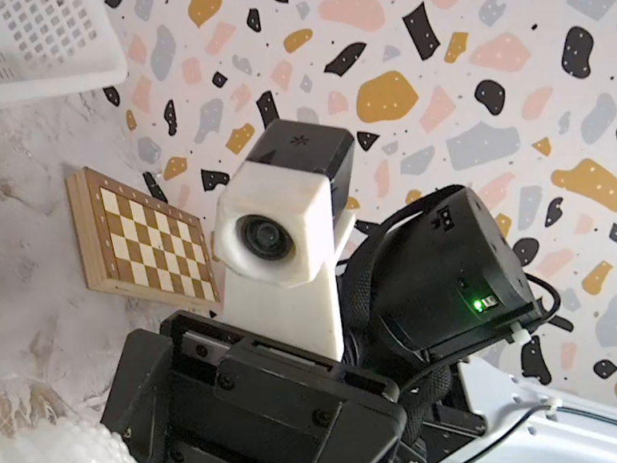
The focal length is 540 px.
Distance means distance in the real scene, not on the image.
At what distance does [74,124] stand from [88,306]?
0.722ft

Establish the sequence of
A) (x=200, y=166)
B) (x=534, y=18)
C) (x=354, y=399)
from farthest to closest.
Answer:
(x=200, y=166) → (x=534, y=18) → (x=354, y=399)

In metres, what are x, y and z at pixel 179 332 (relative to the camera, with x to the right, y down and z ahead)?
(-0.054, 0.040, 0.223)

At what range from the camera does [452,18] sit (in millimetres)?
705

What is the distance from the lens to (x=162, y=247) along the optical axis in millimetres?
627

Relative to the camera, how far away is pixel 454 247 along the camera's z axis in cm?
25.8

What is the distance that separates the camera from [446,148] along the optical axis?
726 millimetres

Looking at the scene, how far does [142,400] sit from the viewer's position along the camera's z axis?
194mm

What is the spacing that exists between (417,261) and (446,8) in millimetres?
506

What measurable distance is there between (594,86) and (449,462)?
488 millimetres

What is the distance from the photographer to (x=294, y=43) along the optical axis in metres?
0.724

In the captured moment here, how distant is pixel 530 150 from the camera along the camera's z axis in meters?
0.718

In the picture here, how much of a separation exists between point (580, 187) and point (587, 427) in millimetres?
388

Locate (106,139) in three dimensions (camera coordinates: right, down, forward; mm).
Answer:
(-252, -110, 663)

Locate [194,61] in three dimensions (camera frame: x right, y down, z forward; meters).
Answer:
(-0.154, -0.207, 0.739)

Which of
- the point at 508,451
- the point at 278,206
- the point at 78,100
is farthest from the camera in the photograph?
the point at 78,100

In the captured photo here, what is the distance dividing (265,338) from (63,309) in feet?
1.076

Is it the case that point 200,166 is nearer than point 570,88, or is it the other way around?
point 570,88

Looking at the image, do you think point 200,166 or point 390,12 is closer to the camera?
point 390,12

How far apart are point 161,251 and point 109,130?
0.177m

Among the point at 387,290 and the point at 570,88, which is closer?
the point at 387,290

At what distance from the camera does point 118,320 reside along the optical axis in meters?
0.541

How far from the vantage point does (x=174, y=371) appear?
0.709ft
